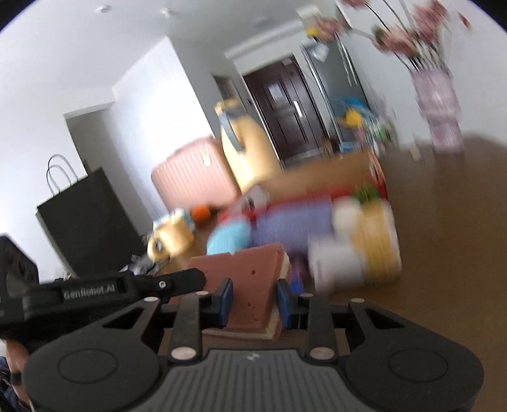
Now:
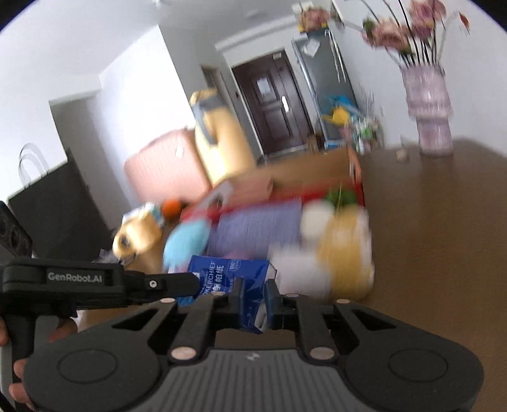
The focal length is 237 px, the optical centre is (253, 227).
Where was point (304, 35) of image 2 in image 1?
[312, 40]
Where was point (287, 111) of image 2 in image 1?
[300, 116]
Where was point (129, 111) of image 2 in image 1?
[145, 122]
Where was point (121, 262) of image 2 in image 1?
[155, 265]
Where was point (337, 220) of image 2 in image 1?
[365, 213]
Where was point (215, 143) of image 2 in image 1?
[243, 150]
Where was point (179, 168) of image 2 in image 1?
[206, 175]
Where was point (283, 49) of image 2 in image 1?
[292, 54]
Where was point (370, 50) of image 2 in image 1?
[380, 55]
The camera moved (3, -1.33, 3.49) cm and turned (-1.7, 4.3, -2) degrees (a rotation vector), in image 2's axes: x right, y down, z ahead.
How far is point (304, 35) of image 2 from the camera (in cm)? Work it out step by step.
In image 1: (312, 40)
Lens distortion: too large to triangulate
Depth by eye ≈ 223.5 cm
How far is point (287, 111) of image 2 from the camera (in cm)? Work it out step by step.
In image 1: (300, 116)
Lens distortion: too large to triangulate
Depth by eye ≈ 435.2 cm
